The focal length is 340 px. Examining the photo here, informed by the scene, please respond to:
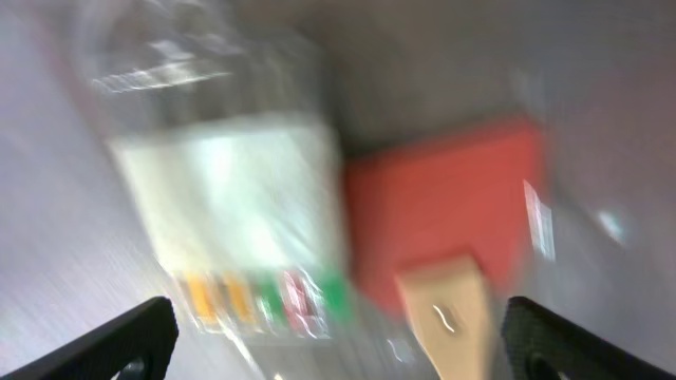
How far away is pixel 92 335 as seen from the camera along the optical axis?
0.071 m

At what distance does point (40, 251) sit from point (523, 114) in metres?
0.216

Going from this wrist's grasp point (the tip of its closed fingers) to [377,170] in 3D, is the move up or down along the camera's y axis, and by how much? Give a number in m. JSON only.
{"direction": "up", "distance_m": 0.042}

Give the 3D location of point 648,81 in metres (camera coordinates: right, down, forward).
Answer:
(0.120, -0.041, 0.130)

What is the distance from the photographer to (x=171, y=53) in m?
0.123

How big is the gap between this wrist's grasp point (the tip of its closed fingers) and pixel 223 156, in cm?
6.0

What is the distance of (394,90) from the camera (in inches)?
5.10

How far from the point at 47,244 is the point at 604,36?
24.3 cm

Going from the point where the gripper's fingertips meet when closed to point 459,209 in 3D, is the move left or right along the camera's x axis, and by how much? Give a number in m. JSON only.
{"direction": "right", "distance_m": 0.054}

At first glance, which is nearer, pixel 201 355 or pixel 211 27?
pixel 211 27

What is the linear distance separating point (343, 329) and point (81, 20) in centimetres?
17.1

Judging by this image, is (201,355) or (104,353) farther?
(201,355)

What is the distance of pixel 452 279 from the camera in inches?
6.39

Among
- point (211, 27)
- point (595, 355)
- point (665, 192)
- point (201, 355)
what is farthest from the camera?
point (201, 355)

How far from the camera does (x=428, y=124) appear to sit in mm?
135

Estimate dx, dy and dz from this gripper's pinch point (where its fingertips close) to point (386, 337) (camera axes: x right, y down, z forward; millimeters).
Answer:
(27, 42, 82)

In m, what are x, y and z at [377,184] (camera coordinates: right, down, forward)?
(0.018, -0.002, 0.143)

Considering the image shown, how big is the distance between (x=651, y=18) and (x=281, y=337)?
204mm

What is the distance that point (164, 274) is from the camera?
0.160 m

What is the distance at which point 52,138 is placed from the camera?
0.441ft

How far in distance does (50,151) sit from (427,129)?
5.95 inches

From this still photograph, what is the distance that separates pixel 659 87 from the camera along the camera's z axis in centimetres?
13.1

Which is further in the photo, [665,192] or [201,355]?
[201,355]

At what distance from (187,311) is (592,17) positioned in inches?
8.31

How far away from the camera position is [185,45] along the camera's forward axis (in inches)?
4.82

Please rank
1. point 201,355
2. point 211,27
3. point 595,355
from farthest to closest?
point 201,355, point 211,27, point 595,355

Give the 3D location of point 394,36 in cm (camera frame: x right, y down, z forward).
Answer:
(2.1, -5.5, 12.3)
